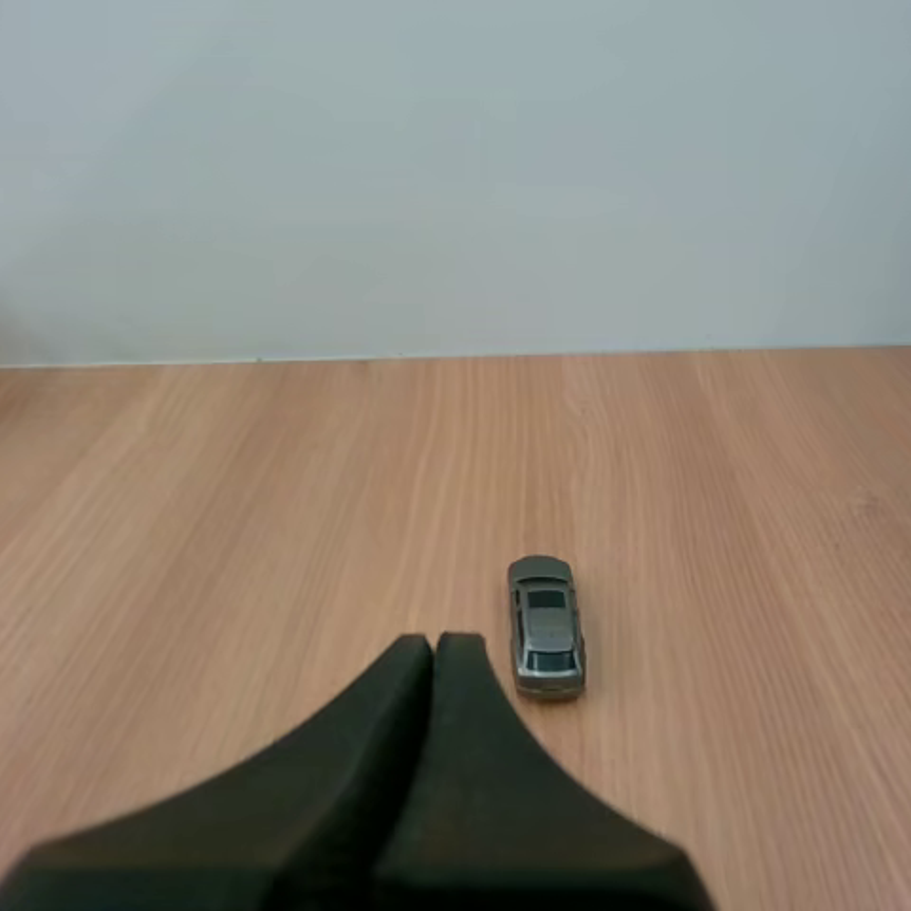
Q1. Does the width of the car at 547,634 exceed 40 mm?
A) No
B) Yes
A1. A) No

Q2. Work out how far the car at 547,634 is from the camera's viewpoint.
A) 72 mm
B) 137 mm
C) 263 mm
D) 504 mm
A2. C) 263 mm

